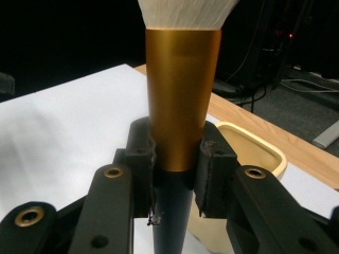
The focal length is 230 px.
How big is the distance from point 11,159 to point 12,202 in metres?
0.089

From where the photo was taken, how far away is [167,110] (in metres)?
0.077

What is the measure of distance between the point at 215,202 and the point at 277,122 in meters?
1.599

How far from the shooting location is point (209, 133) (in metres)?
0.093

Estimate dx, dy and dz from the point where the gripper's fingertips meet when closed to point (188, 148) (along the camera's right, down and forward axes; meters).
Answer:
(0.008, 0.001, -0.028)

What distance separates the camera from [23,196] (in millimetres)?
296

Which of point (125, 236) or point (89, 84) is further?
point (89, 84)

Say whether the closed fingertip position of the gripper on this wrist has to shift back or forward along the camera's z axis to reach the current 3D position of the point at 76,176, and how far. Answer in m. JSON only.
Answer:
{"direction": "forward", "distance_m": 0.217}

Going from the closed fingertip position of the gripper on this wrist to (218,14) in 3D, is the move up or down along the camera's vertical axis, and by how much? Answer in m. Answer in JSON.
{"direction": "up", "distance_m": 0.036}

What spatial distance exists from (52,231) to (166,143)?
0.045 m

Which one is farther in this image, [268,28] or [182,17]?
[268,28]

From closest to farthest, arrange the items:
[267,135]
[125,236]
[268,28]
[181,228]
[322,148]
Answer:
[125,236] → [181,228] → [267,135] → [322,148] → [268,28]

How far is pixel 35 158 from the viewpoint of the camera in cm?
35.1

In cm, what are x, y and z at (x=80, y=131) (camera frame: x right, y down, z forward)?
(-16.1, 0.9, 40.6)

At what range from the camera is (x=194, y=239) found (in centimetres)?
26.9

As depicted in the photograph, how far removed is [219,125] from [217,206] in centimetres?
18.4

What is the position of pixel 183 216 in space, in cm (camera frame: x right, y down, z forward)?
(0.6, 4.0, 10.5)

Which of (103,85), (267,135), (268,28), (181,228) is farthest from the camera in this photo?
(268,28)

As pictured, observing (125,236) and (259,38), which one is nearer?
(125,236)

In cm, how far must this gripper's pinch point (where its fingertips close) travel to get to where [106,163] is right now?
26.3

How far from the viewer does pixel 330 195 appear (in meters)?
0.330

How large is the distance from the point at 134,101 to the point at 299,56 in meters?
2.001

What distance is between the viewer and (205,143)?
3.33 inches

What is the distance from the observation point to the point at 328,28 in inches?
71.00

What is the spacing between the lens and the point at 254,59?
1.544 metres

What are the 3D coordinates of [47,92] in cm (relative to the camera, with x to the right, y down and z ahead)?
(-28.3, -8.0, 50.6)

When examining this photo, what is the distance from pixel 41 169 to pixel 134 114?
0.195 meters
